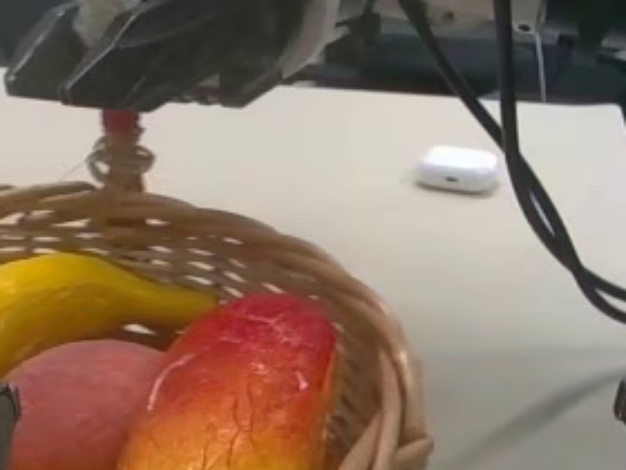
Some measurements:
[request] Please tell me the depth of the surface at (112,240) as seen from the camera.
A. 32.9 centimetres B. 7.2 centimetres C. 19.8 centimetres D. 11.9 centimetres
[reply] A
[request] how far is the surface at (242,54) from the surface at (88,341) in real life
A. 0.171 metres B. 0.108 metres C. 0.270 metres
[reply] B
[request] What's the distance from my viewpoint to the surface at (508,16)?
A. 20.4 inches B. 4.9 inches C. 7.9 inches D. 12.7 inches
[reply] D
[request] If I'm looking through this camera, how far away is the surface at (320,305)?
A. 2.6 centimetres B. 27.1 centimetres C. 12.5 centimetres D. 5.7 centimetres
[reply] B
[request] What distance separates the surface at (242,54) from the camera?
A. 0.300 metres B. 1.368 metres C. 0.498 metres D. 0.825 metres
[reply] A
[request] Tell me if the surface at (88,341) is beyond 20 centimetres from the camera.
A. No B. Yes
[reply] B
